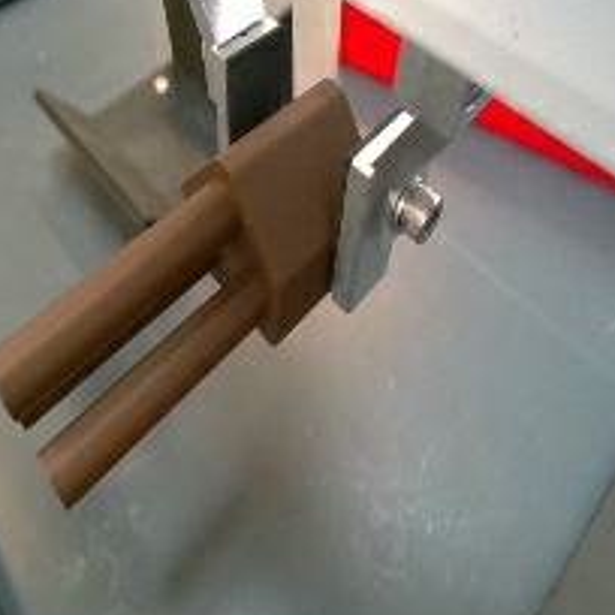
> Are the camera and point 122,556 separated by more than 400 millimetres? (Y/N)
N.
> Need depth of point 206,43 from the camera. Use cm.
Approximately 12.9 centimetres.
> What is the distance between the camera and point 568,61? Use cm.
It's about 6.4 centimetres away.
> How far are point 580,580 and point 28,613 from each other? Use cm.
Best guess: 21.2 centimetres.
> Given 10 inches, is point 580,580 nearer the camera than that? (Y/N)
Y.
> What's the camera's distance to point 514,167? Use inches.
That's 11.8 inches.
